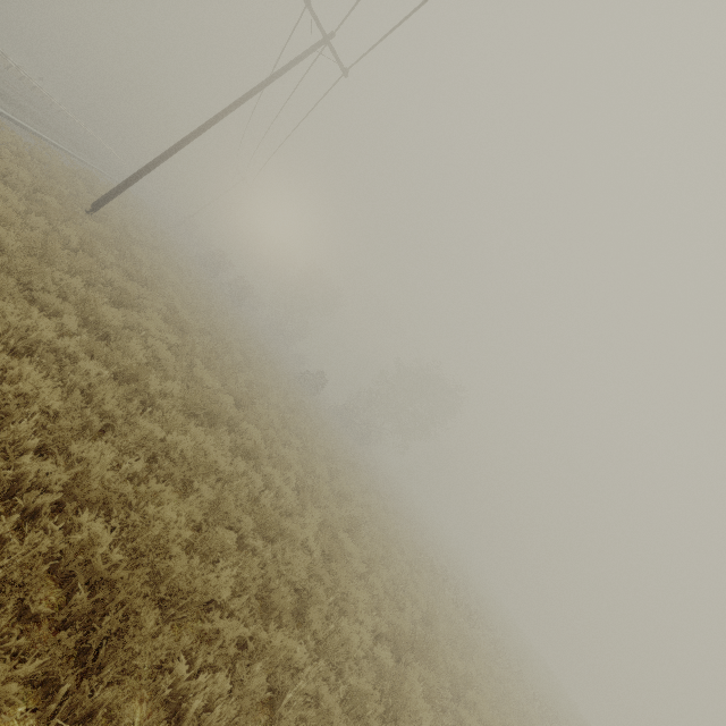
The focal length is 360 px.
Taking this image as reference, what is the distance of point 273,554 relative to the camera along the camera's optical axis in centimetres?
704

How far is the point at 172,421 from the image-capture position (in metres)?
6.54

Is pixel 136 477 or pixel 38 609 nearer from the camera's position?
pixel 38 609

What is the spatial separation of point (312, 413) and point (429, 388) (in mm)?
23264

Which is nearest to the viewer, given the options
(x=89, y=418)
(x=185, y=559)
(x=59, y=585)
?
(x=59, y=585)

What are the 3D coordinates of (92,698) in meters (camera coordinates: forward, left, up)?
(2.72, 2.03, -2.51)

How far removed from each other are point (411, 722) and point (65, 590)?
5802mm

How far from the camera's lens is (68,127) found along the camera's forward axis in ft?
98.3

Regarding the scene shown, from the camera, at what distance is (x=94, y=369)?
6.08 metres

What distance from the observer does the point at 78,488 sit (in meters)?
4.05

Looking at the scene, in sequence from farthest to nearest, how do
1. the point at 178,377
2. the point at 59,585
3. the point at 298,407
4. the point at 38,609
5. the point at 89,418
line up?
1. the point at 298,407
2. the point at 178,377
3. the point at 89,418
4. the point at 59,585
5. the point at 38,609

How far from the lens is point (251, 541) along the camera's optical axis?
6.37m

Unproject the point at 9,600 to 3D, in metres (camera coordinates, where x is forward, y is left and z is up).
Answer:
(2.72, 2.64, -1.78)

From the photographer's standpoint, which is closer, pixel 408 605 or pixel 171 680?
pixel 171 680

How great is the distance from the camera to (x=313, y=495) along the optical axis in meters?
11.2

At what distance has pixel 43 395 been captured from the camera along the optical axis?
165 inches

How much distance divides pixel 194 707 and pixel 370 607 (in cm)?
580

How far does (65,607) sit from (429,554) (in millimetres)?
24535

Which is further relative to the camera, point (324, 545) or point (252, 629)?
point (324, 545)

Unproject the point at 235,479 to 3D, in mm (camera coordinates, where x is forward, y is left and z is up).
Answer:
(7414, 2607, -2375)
